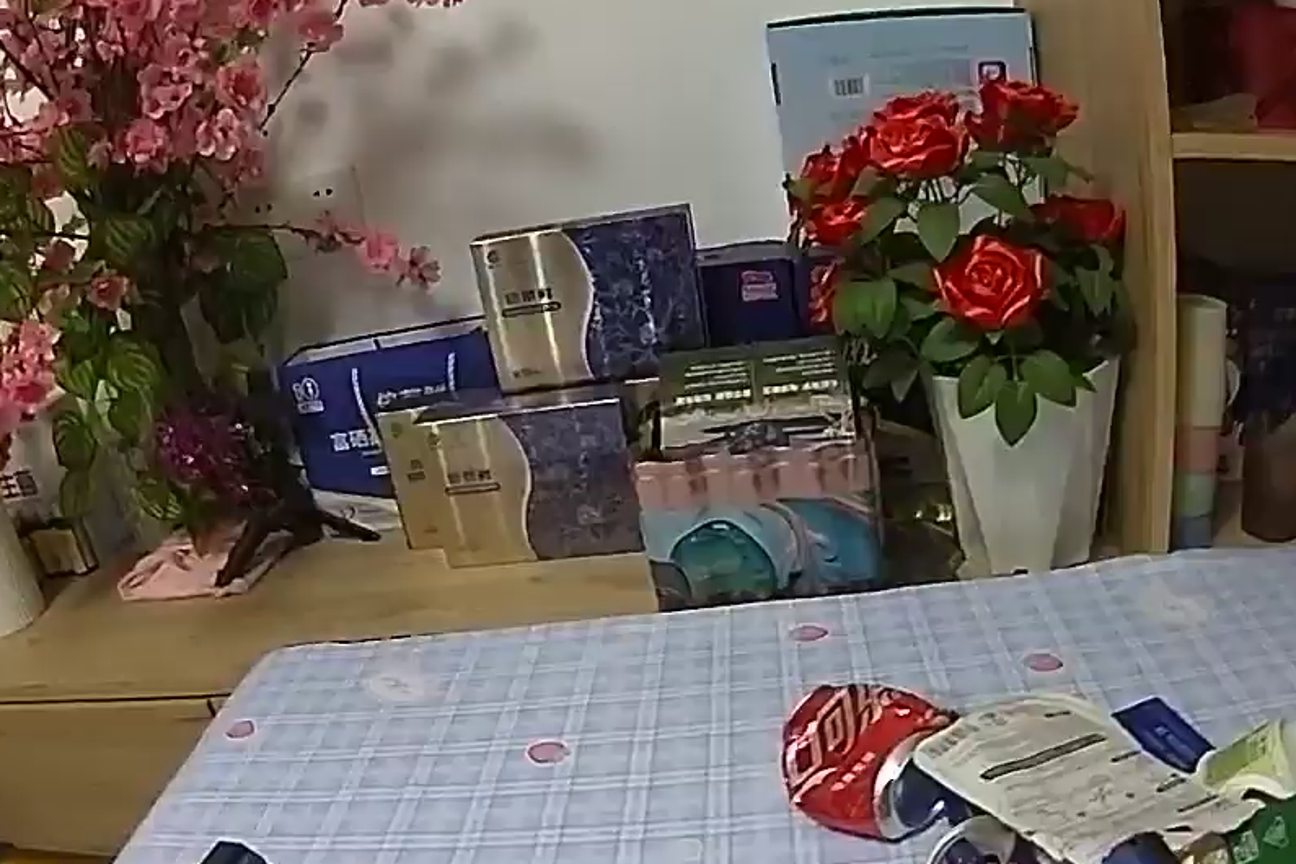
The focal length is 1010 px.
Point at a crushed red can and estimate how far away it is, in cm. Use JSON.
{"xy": [851, 736], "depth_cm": 58.1}
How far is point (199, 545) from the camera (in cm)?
114.0
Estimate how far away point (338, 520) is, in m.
1.160
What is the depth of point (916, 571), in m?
0.894
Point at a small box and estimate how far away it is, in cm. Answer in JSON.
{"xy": [535, 470], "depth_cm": 98.7}
